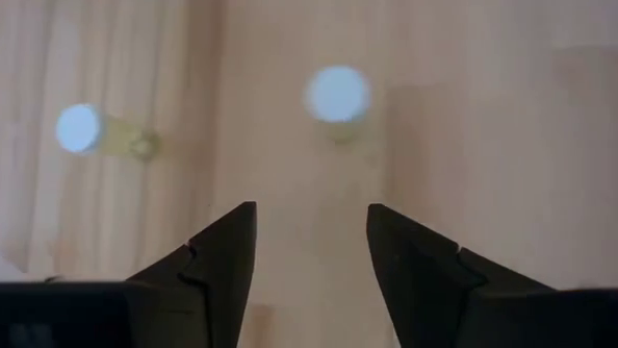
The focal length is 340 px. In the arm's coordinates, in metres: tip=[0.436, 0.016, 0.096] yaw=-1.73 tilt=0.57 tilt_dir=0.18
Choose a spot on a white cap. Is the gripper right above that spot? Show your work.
White cap: pixel (80, 125)
Where the gripper would land: (339, 225)
Error right in the image ≈ -0.130 m
Error up in the image ≈ 0.052 m
Image right, in the arm's axes = (cos(yaw), sin(yaw)) = (cos(-1.73), sin(-1.73)) = (-0.159, -0.987)
Image up, in the arm's axes = (-sin(yaw), cos(yaw)) = (0.987, -0.159)
Move = error right × image right + error up × image up = -0.130 × (-0.159, -0.987) + 0.052 × (0.987, -0.159) = (0.072, 0.120) m
Goal = tip + move = (0.436, 0.016) + (0.072, 0.120) = (0.508, 0.136) m
Length of the move = √(0.072² + 0.120²) = 0.140 m
Lined up (within 0.02 m)? 0.140 ≥ 0.02, so no
